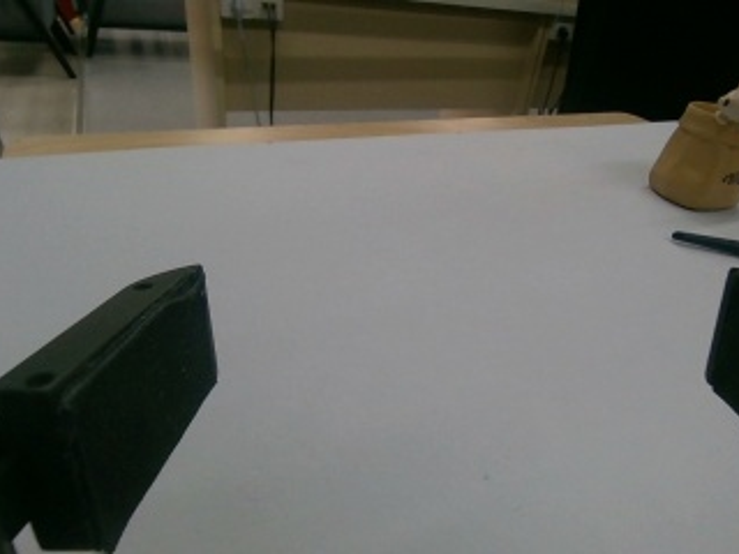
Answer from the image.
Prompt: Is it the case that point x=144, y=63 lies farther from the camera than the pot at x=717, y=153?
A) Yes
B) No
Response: A

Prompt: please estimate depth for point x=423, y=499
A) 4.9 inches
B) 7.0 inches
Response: B

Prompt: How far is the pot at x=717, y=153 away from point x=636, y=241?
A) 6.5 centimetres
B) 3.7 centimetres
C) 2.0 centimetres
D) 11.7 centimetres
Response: D

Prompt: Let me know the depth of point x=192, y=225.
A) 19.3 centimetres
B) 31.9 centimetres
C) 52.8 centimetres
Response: B

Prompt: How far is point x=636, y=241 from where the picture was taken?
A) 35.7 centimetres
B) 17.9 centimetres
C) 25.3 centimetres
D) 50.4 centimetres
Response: A

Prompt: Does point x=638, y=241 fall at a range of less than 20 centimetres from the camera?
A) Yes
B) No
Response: B

